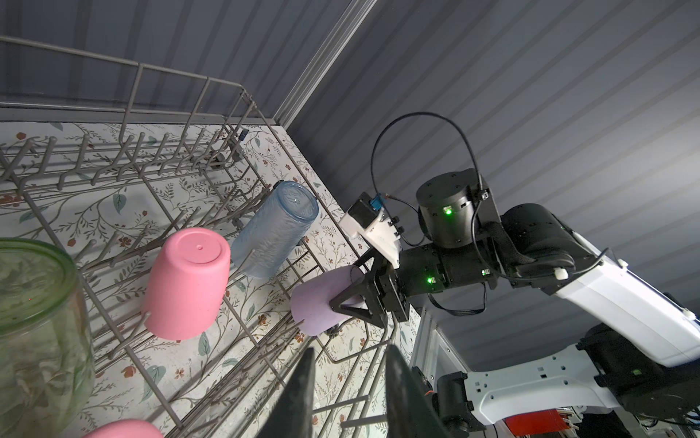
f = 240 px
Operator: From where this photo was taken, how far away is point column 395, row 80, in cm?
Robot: 63.7 cm
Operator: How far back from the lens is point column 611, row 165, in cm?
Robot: 51.1 cm
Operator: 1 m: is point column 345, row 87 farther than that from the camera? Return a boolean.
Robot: False
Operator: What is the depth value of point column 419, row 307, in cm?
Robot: 79.5 cm
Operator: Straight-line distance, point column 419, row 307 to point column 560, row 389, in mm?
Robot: 440 mm
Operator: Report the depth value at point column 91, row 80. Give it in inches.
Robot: 14.6 in
